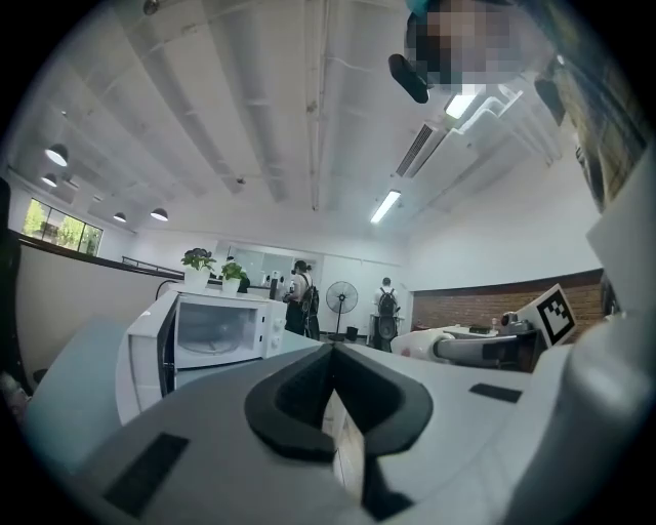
- the spot at column 255, row 128 camera range: 6.7 ft.
- distant one of the spot at column 407, row 217, the spot at column 274, row 143: The spot at column 407, row 217.
- measured depth of the spot at column 473, row 239: 7.4 ft.
- the spot at column 412, row 216 distance from viewpoint: 12.1 ft.
